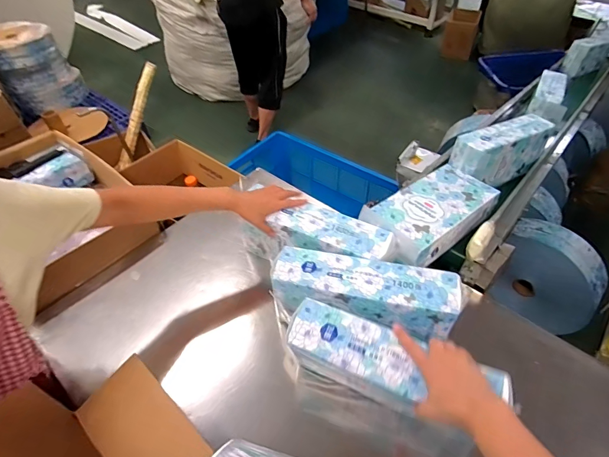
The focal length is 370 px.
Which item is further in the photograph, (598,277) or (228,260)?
(598,277)

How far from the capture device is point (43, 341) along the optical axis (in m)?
0.821

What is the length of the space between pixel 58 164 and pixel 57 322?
54.4 cm

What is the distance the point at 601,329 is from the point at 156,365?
1.595m

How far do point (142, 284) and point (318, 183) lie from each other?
1.151 m

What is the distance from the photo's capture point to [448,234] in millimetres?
796

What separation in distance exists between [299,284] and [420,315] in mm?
226

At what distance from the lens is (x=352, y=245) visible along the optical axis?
74.7cm

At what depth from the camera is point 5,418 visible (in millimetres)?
576

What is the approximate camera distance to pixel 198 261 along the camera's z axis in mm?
949

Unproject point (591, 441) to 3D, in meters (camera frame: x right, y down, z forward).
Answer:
(0.501, 0.371, 0.632)

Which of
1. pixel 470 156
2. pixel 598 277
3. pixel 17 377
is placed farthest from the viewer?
pixel 598 277

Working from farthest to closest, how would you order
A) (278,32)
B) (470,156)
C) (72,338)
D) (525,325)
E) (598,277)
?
(278,32) > (598,277) > (470,156) > (72,338) > (525,325)

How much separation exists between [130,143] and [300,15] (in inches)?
47.42

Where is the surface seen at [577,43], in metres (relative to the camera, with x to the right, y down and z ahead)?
(1.356, -0.917, 1.801)

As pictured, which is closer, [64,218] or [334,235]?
[64,218]

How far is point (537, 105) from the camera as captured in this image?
1206mm

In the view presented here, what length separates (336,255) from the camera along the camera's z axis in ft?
2.403

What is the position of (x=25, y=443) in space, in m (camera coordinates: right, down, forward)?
(-0.444, 0.343, 0.609)

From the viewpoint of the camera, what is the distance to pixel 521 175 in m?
1.078

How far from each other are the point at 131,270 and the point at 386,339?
2.137 feet

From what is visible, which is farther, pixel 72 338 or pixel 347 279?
pixel 72 338

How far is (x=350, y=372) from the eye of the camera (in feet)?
1.906
